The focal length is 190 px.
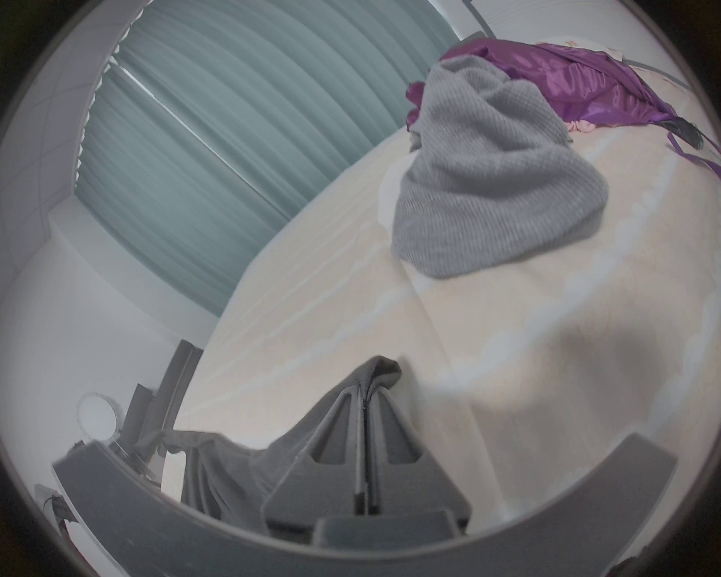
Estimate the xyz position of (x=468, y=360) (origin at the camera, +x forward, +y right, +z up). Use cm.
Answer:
(9.4, 5.9, -3.9)

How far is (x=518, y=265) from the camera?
0.101 m

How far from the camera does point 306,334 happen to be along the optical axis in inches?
8.55

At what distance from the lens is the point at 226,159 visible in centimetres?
101.5

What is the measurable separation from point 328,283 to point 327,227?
8.26 inches

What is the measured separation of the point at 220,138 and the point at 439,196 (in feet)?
5.119

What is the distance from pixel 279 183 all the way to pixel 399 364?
1431 mm

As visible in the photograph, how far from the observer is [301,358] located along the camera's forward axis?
195 millimetres

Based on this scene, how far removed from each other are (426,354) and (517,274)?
2.99 inches

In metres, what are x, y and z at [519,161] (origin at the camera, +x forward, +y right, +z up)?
(0.074, 0.085, 0.068)

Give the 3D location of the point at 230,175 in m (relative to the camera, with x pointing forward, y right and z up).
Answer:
(1.089, -0.910, 0.796)

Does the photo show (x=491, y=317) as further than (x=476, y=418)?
Yes

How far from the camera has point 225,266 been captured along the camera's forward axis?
1604 mm

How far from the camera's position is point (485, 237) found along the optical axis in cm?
10.7

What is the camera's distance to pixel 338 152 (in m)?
1.086

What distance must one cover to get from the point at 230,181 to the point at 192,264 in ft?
3.309

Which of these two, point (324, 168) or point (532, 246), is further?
point (324, 168)

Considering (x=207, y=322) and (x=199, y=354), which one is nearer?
(x=199, y=354)

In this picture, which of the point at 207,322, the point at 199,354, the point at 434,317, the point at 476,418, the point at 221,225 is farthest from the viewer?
the point at 207,322

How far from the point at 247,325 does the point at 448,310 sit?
0.434 metres

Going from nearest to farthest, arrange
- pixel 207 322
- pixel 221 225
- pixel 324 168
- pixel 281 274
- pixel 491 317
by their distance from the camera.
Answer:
pixel 491 317, pixel 281 274, pixel 324 168, pixel 221 225, pixel 207 322

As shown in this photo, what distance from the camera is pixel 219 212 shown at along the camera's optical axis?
1.258 m

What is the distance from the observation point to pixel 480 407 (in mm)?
76
